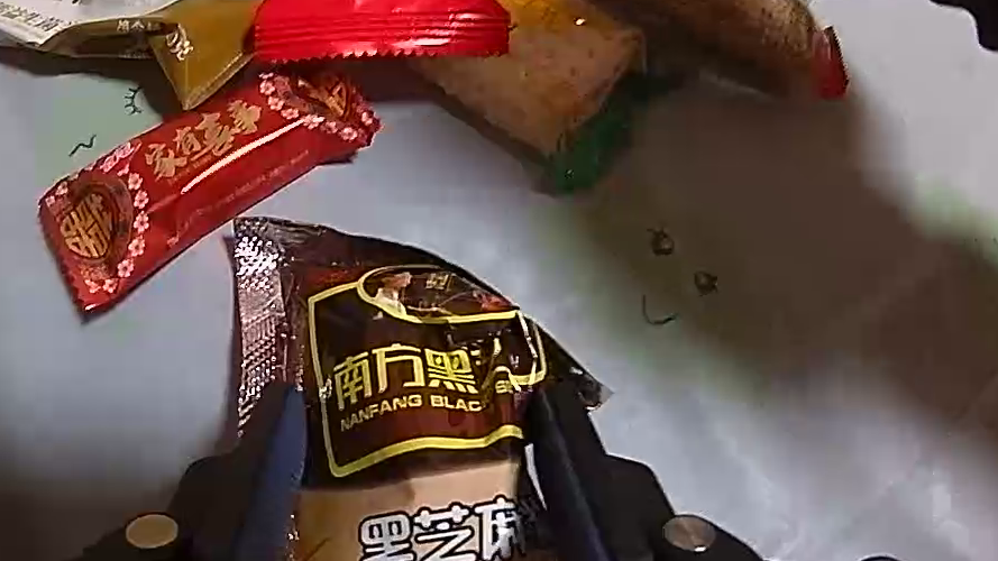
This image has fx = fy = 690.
gripper opening for the red wafer pack at (x=171, y=185): 28 mm
depth reading for the red wafer pack at (x=171, y=185): 147 mm
